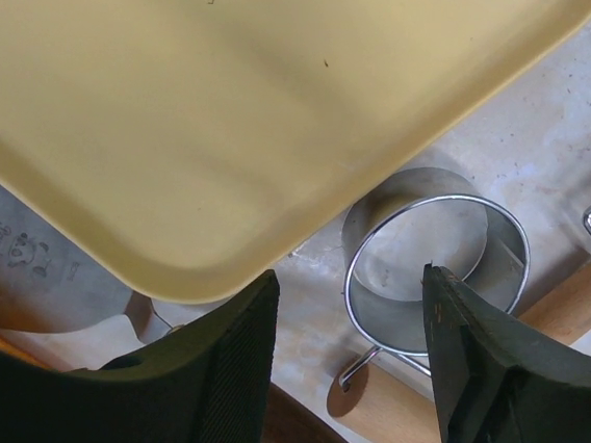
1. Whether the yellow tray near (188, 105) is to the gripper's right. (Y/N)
N.
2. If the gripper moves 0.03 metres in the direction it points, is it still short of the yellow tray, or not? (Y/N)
Y.
